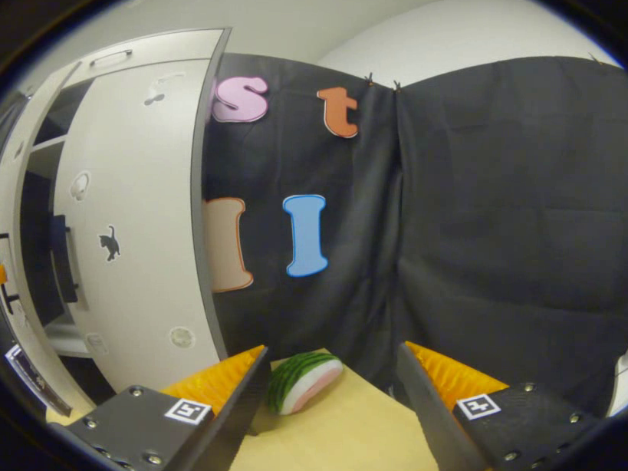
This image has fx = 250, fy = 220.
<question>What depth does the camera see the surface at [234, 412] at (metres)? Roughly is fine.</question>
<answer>About 0.07 m.</answer>
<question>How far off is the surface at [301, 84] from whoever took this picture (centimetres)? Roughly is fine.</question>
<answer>About 77 cm.</answer>
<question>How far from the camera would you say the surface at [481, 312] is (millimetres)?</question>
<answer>About 644 mm.</answer>
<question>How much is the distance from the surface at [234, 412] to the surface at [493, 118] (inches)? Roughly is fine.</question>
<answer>About 40 in.</answer>
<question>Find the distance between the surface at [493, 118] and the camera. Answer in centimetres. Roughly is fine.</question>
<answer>About 59 cm.</answer>
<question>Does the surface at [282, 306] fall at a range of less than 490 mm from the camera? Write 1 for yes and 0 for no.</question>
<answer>0</answer>
